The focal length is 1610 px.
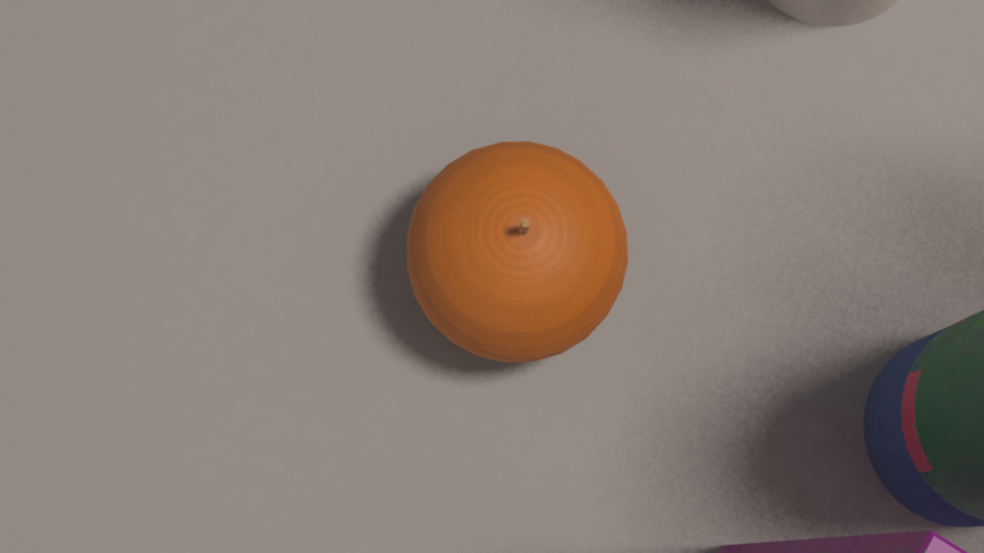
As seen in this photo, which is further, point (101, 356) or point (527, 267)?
point (101, 356)

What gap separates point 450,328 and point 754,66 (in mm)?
139

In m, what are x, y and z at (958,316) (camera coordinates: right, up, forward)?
(0.146, -0.012, 0.504)

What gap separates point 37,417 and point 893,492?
0.852ft

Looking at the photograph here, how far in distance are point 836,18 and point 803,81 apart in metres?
0.022

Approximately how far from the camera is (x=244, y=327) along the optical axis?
19.41 inches

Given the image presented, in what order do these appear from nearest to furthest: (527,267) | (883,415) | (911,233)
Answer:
1. (527,267)
2. (883,415)
3. (911,233)

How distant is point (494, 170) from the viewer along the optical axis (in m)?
0.449

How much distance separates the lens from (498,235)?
44.1 cm

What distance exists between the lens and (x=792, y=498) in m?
0.491

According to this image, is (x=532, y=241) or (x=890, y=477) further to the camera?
(x=890, y=477)

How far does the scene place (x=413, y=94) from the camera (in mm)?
509

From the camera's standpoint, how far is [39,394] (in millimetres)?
487

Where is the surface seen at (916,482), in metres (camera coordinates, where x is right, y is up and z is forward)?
(0.122, -0.059, 0.462)

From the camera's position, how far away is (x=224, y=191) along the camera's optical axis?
50.0 centimetres

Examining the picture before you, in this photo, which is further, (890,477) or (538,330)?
(890,477)

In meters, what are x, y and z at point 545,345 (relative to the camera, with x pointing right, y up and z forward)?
(0.015, -0.019, 0.454)

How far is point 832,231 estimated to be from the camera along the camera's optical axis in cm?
50.7

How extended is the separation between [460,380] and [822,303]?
4.54 inches

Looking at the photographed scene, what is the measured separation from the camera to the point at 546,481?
1.604ft

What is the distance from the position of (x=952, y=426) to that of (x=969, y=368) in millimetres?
20

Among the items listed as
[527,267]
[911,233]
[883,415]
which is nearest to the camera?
[527,267]

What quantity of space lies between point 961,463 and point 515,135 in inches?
6.78
